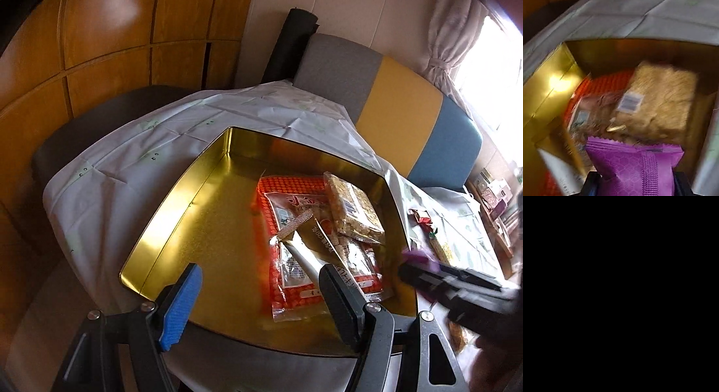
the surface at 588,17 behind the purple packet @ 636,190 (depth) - 0.43 meters.
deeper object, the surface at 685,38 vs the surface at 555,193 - The surface at 685,38.
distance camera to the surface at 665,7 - 0.43 meters.
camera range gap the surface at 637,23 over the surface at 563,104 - 0.09 meters.
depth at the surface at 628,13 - 0.46 meters.
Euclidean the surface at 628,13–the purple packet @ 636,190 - 0.44 meters.
